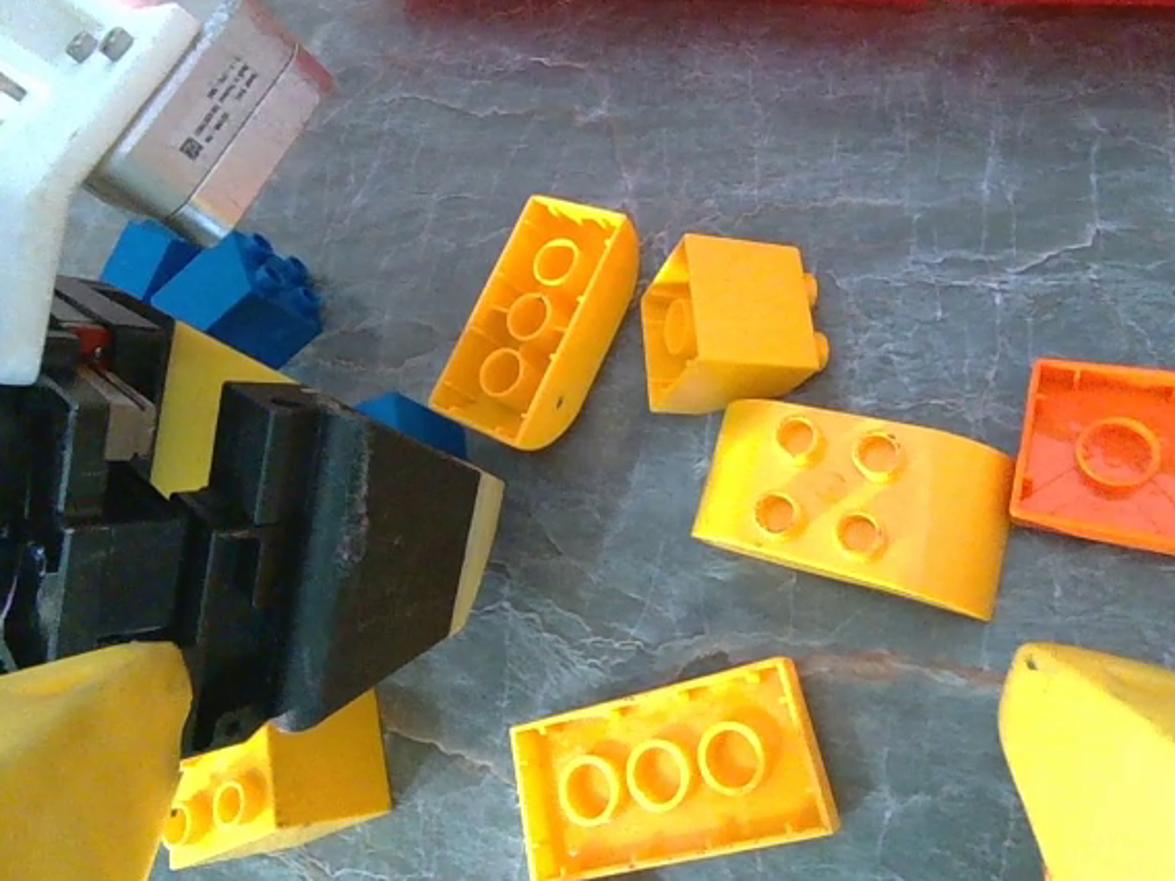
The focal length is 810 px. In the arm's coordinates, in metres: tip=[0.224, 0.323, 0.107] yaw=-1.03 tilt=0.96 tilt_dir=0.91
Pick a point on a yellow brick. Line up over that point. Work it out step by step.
Yellow brick: pixel (725, 309)
Spot straight below the gripper: (784, 706)
Offset right in the picture ≈ 0.000 m
Offset up in the picture ≈ 0.080 m
Picture right, in the arm's axes = (cos(yaw), sin(yaw)) = (cos(-1.03), sin(-1.03)) = (0.515, -0.857)
Picture up, in the arm's axes = (-sin(yaw), cos(yaw)) = (0.857, 0.515)
Move = offset right × picture right + offset up × picture up = 0.000 × (0.515, -0.857) + 0.080 × (0.857, 0.515) = (0.069, 0.041) m
Goal = tip + move = (0.224, 0.323) + (0.069, 0.041) = (0.293, 0.364) m
Length of the move = √(0.069² + 0.041²) = 0.080 m
Already lined up (within 0.02 m)? 0.080 ≥ 0.02, so no
